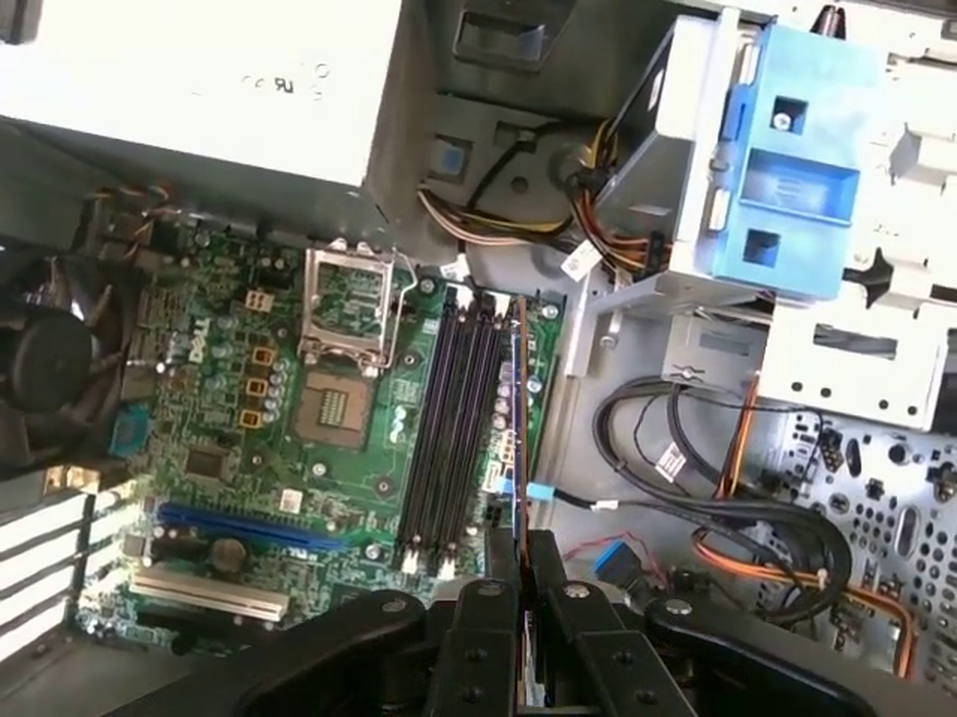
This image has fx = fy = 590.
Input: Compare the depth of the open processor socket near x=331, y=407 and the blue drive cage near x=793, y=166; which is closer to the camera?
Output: The blue drive cage.
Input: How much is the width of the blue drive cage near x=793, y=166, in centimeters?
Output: 4.3 cm.
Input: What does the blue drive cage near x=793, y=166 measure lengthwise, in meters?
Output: 0.082 m.
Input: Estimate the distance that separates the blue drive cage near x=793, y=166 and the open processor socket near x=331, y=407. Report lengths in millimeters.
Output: 255 mm.
